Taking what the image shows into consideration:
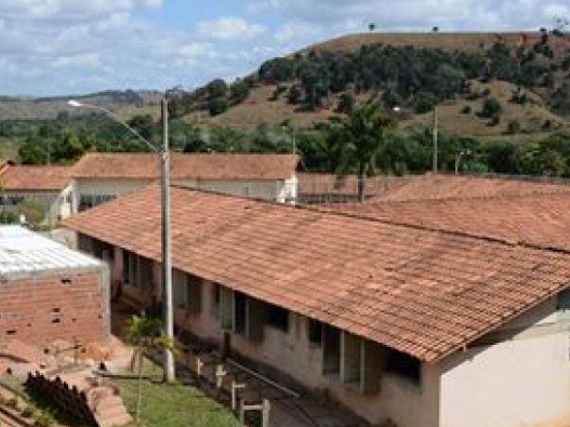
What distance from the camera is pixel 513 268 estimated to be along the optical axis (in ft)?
59.0

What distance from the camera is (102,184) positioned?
197ft

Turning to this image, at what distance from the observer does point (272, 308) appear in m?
21.5

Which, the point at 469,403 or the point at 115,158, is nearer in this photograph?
the point at 469,403

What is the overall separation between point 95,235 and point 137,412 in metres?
13.7

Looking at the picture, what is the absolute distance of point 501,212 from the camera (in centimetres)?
3104

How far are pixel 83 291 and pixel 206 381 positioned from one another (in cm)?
446

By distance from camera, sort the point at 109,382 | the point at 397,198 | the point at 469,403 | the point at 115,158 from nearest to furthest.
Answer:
the point at 469,403 → the point at 109,382 → the point at 397,198 → the point at 115,158

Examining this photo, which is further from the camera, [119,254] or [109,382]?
[119,254]

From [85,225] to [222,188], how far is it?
99.6ft

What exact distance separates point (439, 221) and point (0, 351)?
1474 cm

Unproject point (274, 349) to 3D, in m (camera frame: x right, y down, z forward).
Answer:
(-0.27, 3.24, 21.13)

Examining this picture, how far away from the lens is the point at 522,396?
55.7ft

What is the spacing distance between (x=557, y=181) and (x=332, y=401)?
960 inches

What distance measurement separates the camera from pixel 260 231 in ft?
81.8

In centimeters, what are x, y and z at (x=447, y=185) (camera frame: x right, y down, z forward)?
(734, -127, 4112)

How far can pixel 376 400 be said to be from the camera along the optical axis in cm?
1772

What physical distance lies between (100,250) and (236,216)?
7.43 m

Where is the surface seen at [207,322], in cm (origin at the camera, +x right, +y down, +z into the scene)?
(-213, 298, 2418)

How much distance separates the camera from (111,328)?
26.6 metres

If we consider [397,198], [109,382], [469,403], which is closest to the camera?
[469,403]

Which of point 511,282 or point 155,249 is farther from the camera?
point 155,249

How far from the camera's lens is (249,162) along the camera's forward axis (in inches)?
2460
